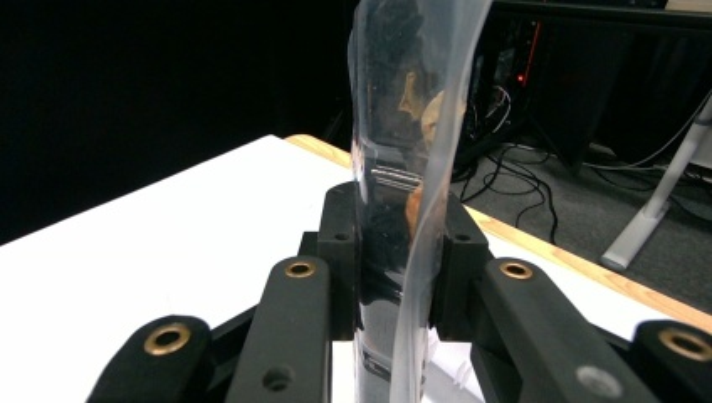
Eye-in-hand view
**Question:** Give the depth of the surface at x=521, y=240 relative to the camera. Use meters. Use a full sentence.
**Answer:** The surface at x=521, y=240 has a depth from the camera of 0.354 meters.

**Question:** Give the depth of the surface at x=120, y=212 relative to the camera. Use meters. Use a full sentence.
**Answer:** The surface at x=120, y=212 has a depth from the camera of 0.399 meters.

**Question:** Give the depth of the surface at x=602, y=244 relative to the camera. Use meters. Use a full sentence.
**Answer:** The surface at x=602, y=244 has a depth from the camera of 1.255 meters.

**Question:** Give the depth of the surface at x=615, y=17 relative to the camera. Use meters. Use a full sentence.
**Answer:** The surface at x=615, y=17 has a depth from the camera of 0.716 meters.

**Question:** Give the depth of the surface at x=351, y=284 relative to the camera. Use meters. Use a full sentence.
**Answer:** The surface at x=351, y=284 has a depth from the camera of 0.081 meters.

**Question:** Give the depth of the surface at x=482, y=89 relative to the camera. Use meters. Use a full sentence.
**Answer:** The surface at x=482, y=89 has a depth from the camera of 1.614 meters.

